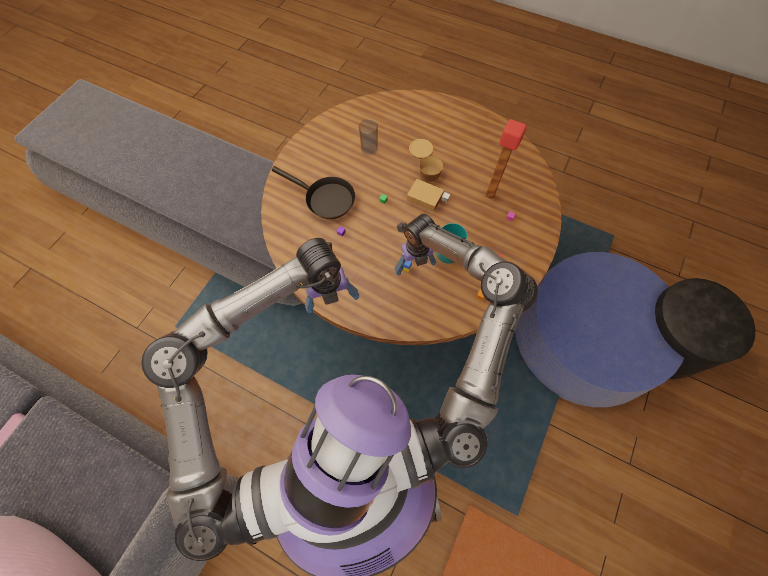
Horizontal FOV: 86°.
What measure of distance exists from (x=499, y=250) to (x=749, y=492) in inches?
63.16

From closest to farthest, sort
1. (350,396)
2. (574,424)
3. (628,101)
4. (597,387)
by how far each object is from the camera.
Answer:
(350,396), (597,387), (574,424), (628,101)

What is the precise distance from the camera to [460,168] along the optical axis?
5.125 feet

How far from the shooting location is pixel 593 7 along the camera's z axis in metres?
2.838

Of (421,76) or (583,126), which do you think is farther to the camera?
(421,76)

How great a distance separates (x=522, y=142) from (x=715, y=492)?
5.654 feet

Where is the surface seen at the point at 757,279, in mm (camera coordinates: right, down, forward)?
(1985, -45, 2173)

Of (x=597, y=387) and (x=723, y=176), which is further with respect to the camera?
(x=723, y=176)

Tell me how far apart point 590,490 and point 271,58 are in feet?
10.557

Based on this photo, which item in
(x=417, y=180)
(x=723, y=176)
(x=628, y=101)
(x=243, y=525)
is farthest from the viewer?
(x=628, y=101)

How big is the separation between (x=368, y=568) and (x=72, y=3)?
4.308 metres

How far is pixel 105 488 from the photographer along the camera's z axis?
1.413 metres

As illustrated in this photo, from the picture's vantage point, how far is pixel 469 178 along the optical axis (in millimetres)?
1543

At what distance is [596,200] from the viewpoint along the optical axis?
2382 millimetres

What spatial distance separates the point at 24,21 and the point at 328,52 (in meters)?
2.339

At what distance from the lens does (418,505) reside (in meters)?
0.930

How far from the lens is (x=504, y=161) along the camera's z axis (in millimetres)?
1318

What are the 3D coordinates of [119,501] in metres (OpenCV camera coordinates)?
(-0.904, 0.729, 1.397)

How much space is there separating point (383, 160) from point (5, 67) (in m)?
3.147

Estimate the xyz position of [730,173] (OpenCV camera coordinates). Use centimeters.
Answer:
(207.4, -68.5, 244.7)

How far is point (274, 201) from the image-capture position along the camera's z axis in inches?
59.53

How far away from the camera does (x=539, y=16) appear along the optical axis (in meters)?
3.029

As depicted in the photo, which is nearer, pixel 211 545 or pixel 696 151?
pixel 211 545
